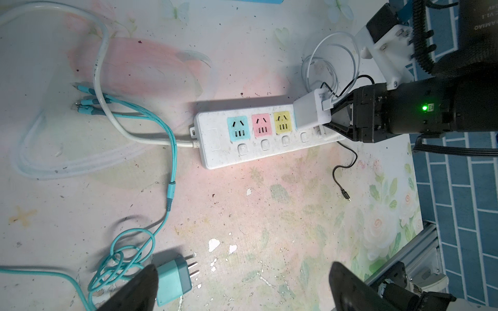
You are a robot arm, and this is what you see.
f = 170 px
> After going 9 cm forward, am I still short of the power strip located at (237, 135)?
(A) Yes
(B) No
A
